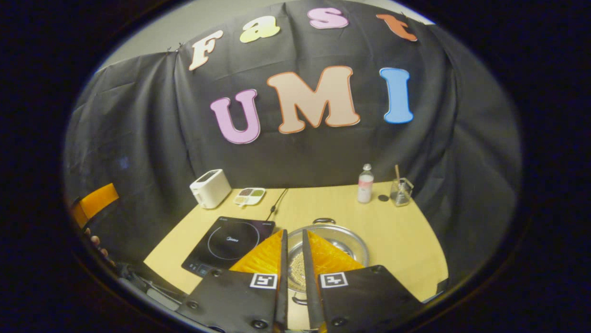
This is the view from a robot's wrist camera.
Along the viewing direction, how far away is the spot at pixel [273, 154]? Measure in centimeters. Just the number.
77.2
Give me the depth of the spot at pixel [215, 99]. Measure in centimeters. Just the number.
64.3
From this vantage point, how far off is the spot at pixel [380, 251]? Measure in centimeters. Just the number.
37.4
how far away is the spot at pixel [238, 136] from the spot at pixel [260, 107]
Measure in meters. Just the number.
0.197
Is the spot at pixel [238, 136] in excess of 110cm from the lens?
nope
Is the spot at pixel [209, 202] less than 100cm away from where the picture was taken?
yep
